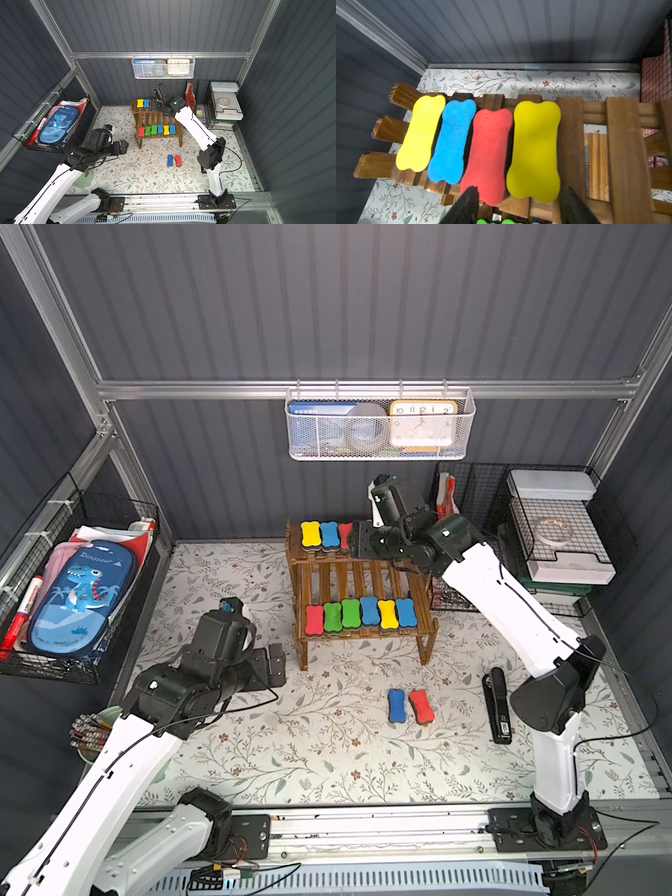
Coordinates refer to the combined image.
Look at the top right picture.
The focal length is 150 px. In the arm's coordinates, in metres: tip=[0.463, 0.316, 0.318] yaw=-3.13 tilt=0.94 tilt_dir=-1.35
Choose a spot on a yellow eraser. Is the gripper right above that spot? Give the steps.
Yellow eraser: pixel (533, 149)
Where the gripper would land: (526, 193)
Offset right in the picture ≈ 0.005 m
Offset up in the picture ≈ 0.028 m
Picture right, in the arm's axes = (cos(yaw), sin(yaw)) = (cos(-3.13), sin(-3.13)) = (-1.000, -0.012)
Picture up, in the arm's axes = (-sin(yaw), cos(yaw)) = (0.012, -1.000)
Move = offset right * picture right + offset up * picture up = 0.005 * (-1.000, -0.012) + 0.028 * (0.012, -1.000) = (-0.005, -0.028) m
Goal = tip + move = (0.463, 0.316) + (-0.005, -0.028) = (0.458, 0.288) m
Length of the move = sqrt((-0.005)^2 + (-0.028)^2) = 0.028 m
Lined up (within 0.02 m)? 0.028 >= 0.02, so no
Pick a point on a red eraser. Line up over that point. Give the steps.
Red eraser: pixel (488, 155)
Where the gripper would land: (526, 193)
Offset right in the picture ≈ -0.032 m
Offset up in the picture ≈ 0.025 m
Picture right, in the arm's axes = (cos(yaw), sin(yaw)) = (cos(-3.13), sin(-3.13)) = (-1.000, -0.012)
Picture up, in the arm's axes = (-sin(yaw), cos(yaw)) = (0.012, -1.000)
Move = offset right * picture right + offset up * picture up = -0.032 * (-1.000, -0.012) + 0.025 * (0.012, -1.000) = (0.032, -0.025) m
Goal = tip + move = (0.463, 0.316) + (0.032, -0.025) = (0.495, 0.291) m
Length of the move = sqrt(0.032^2 + (-0.025)^2) = 0.041 m
Lined up before moving (within 0.02 m)? 0.041 >= 0.02, so no
